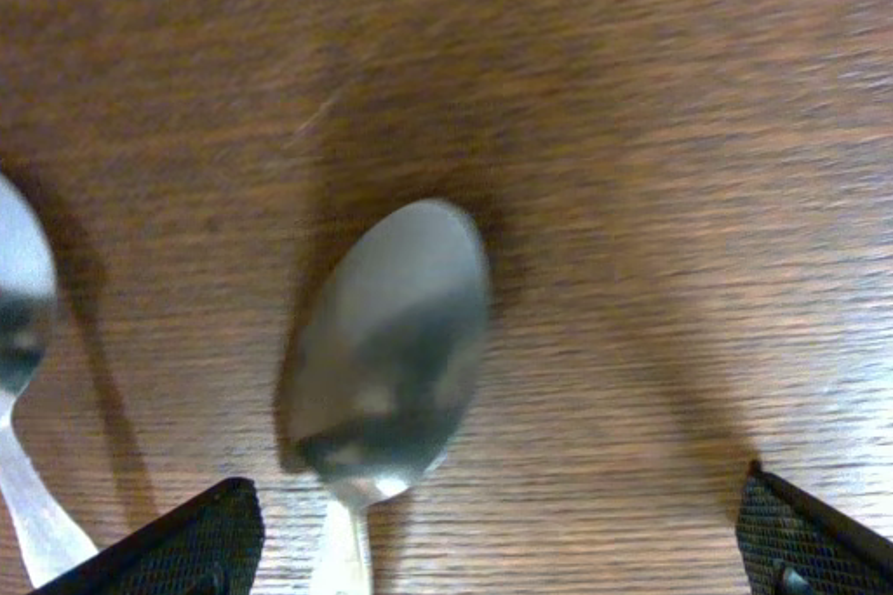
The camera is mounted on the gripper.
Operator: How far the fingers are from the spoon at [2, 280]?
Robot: Roughly 8.9 centimeters.
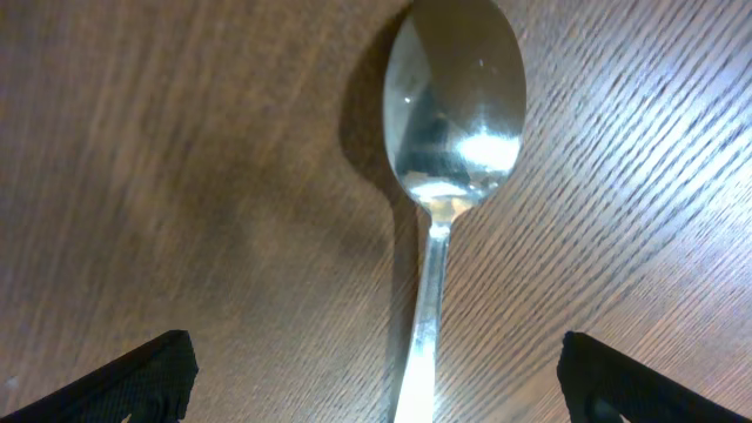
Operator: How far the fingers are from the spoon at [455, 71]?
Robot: Roughly 7.9 centimeters.
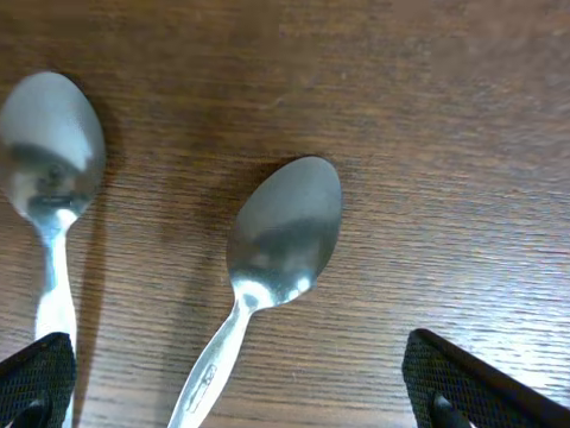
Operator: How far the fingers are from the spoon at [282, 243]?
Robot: Roughly 3.0 centimeters.
